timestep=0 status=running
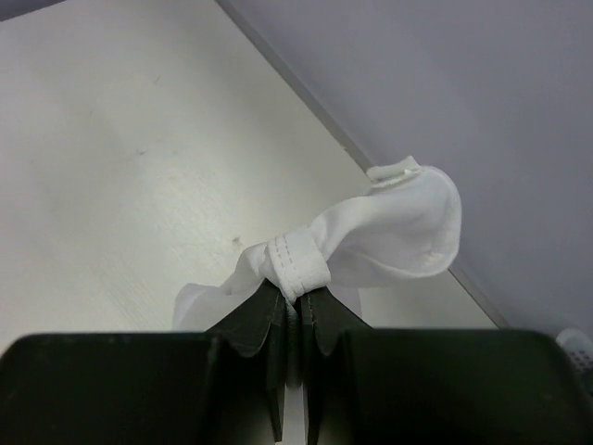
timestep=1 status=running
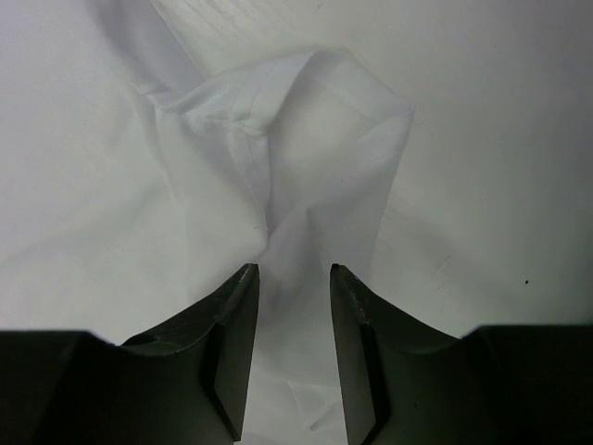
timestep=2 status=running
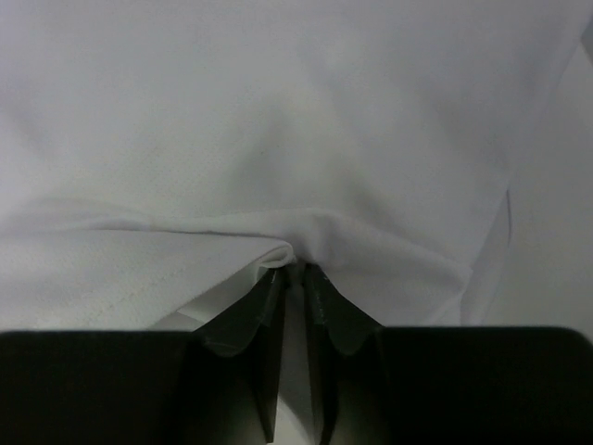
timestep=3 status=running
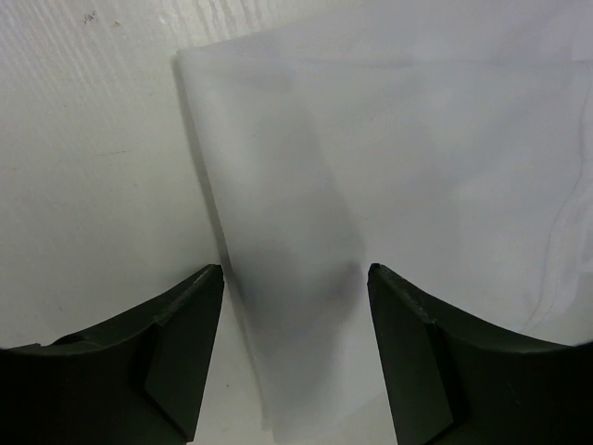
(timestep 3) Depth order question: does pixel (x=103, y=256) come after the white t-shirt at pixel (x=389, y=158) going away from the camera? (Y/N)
N
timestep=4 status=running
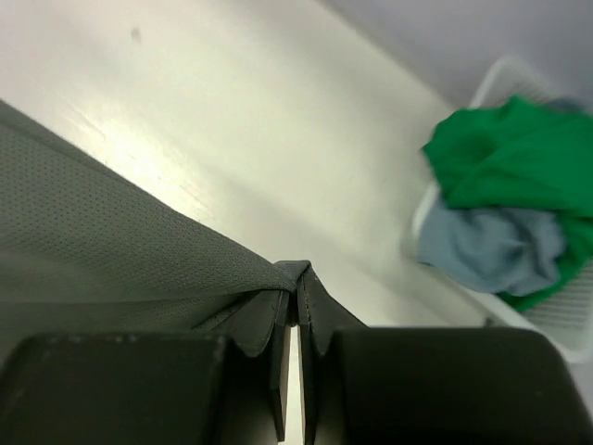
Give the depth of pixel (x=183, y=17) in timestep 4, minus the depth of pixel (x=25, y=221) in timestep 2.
378 millimetres
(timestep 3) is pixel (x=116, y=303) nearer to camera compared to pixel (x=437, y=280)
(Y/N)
Y
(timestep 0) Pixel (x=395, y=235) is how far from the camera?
approx. 134 millimetres
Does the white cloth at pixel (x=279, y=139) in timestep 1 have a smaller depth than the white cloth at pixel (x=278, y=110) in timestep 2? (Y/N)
N
